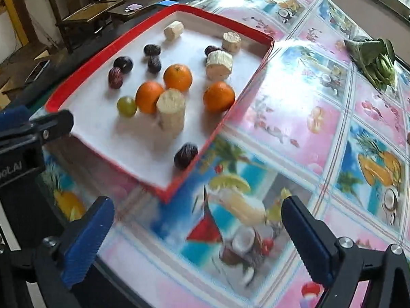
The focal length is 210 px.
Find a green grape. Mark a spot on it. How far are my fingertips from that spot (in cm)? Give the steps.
Where the fingertips would meet: pixel (199, 197), depth ≈ 12.9 cm
Green grape: pixel (127, 107), depth ≈ 21.8 cm
Ahead = object depth − fingertip depth = 21.8 − 12.9 = 8.9 cm
Right of the fingertips ≈ -7.7 cm
Down from the fingertips ≈ -7.3 cm
Total distance = √(ahead² + right² + down²) = √(8.9² + (-7.7)² + (-7.3)²) = 13.8 cm
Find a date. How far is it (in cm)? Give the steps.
Pixel: (186, 156)
Edge pixels: (175, 167), (194, 144)
Size in the image = √((194 − 175)² + (167 − 144)²) = 30 px
True size ≈ 2.8 cm
Distance = focal length × true size / size in the image = 210 × 2.8 / 30 = 19.6 cm
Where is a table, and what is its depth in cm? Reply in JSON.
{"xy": [319, 154], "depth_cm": 21.3}
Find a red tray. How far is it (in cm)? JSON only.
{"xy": [198, 122], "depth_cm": 23.1}
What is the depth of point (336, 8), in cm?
42.2
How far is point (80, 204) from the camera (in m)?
0.18
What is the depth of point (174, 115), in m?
0.20
